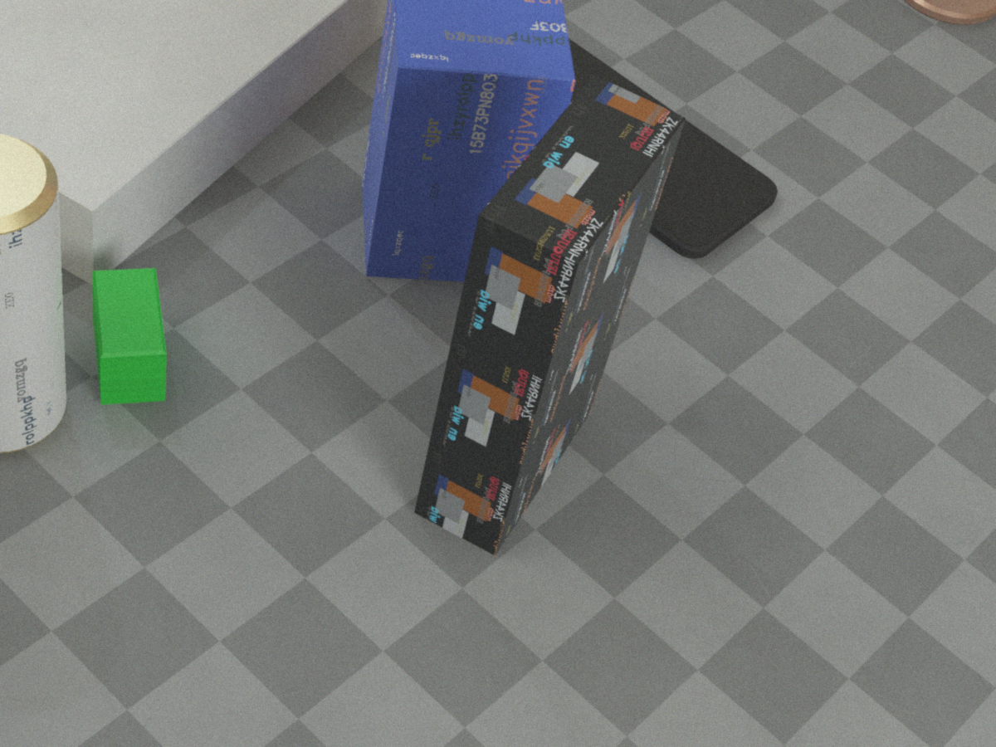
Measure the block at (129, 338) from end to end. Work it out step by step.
Physical span ≈ 5.7 cm
Edges: (123, 269), (135, 402)
Span in pixels = √((135 − 123)² + (402 − 269)²) = 134 px
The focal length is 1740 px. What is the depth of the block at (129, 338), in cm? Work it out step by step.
Depth = focal length × physical span ÷ span in pixels = 1740 × 5.7 ÷ 134 = 74.0 cm
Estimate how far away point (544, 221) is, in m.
0.595
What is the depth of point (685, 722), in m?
0.680
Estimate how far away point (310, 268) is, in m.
0.805
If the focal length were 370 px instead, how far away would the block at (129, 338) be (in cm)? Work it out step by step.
Depth = focal length × physical span ÷ span in pixels = 370 × 5.7 ÷ 134 = 15.7 cm
